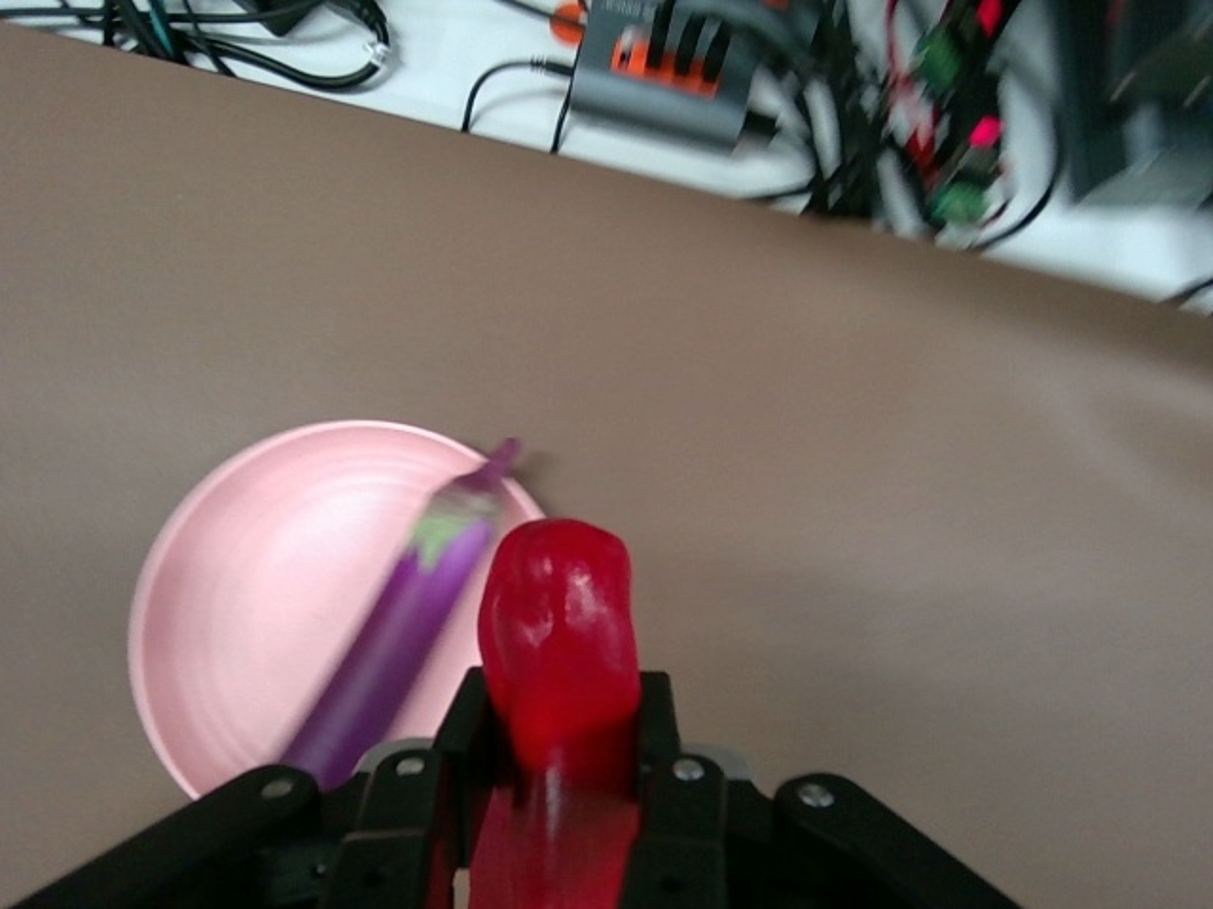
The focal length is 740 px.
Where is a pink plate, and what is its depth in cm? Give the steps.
Pixel: (268, 567)
Edge pixels: (152, 740), (372, 423)
Apparent span = √((372 − 152)² + (740 − 423)²) = 386 px
Actual span ≈ 16.9 cm
Distance from the camera = focal length × actual span / apparent span = 740 × 16.9 / 386 = 32.4 cm
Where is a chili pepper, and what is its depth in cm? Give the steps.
Pixel: (558, 639)
Edge pixels: (497, 713), (635, 716)
Apparent span = √((635 − 497)² + (716 − 713)²) = 138 px
Actual span ≈ 2.6 cm
Distance from the camera = focal length × actual span / apparent span = 740 × 2.6 / 138 = 13.9 cm
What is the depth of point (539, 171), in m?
0.395
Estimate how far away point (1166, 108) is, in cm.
37.4
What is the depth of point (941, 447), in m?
0.398
